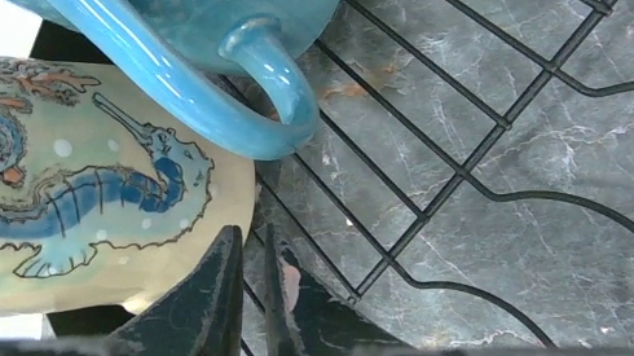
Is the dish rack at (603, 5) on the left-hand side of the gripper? No.
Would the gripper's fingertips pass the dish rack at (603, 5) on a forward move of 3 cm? No.
